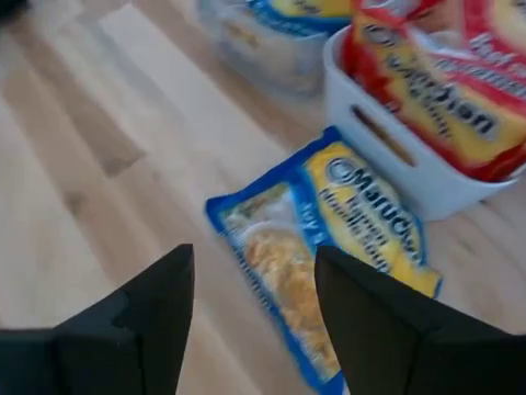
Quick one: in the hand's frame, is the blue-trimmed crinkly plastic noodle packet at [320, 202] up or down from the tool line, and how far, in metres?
down: 0.033 metres
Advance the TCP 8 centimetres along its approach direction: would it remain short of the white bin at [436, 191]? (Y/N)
Y
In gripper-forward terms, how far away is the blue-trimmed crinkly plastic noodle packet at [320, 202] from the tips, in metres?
0.135 metres
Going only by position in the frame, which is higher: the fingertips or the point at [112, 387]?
the fingertips
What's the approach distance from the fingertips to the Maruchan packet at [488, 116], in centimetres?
8.2 centimetres
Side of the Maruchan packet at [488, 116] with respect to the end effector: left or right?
right
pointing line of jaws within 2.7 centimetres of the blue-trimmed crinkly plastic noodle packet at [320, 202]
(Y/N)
N
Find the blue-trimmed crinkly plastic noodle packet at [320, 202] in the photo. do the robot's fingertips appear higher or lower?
lower
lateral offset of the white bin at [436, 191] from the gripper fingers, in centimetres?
right: 12.3 centimetres
